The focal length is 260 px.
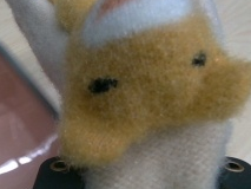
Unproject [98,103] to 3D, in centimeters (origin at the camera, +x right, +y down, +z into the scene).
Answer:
(-0.7, 0.2, 6.5)

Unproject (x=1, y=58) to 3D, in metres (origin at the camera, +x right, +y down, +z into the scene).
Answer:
(-0.092, -0.027, 0.185)

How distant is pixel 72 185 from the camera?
6.9 cm

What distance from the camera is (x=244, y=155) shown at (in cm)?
27.7

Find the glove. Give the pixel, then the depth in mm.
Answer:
[153, 103], 63 mm

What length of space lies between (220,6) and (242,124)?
20.4cm

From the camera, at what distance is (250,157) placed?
0.908 ft

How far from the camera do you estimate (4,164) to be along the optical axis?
8.75 inches

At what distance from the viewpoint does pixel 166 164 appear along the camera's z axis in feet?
0.218

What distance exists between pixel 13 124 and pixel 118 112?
0.210 m

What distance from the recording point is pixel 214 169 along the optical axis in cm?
6.8

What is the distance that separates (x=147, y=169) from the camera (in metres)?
0.067

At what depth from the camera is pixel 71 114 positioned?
0.068 meters

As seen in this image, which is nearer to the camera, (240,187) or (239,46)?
(240,187)

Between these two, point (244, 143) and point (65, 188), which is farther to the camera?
point (244, 143)

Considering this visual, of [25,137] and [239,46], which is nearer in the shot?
[25,137]

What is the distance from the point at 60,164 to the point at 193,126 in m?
0.043
